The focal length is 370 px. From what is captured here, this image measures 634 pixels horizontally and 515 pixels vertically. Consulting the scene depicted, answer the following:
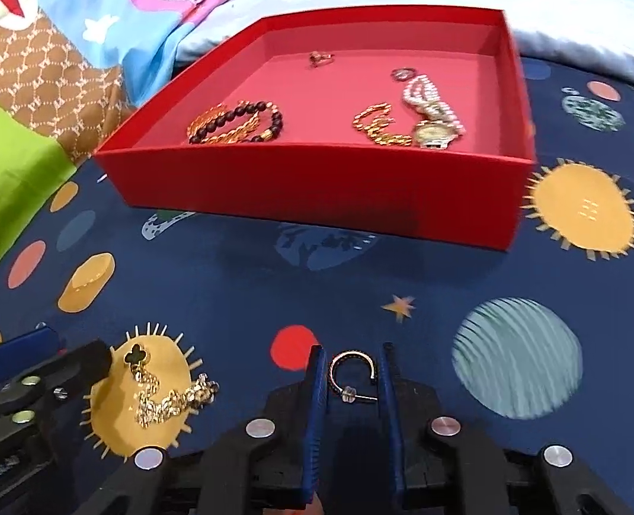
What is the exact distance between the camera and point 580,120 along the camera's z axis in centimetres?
19.7

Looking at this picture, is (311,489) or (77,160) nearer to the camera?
(311,489)

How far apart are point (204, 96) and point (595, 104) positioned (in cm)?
32.0

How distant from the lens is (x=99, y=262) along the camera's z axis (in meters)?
0.21

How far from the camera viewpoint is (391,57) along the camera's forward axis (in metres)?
0.29

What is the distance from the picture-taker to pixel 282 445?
0.07 m

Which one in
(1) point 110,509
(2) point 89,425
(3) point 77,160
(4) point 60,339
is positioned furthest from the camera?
(3) point 77,160

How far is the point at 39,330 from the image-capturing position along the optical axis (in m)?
0.15

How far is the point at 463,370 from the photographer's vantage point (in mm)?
121

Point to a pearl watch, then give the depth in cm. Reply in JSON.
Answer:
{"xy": [431, 112], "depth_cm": 20.7}

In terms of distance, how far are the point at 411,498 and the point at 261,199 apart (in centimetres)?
14.5

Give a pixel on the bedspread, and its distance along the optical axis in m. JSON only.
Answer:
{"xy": [617, 373], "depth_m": 0.100}

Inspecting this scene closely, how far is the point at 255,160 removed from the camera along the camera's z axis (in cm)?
15.5

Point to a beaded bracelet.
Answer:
(239, 121)

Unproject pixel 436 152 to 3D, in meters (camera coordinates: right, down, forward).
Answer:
(0.041, -0.037, 0.120)

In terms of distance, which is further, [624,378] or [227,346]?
[227,346]

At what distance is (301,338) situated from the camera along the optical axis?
0.14 meters

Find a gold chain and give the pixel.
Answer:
(378, 123)

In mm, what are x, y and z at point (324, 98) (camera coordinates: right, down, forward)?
(4, -122, 264)

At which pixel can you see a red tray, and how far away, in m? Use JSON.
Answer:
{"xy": [327, 200], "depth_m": 0.160}

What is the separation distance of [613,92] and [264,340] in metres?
0.34

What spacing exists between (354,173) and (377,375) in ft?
0.25

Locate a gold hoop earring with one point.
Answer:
(351, 378)
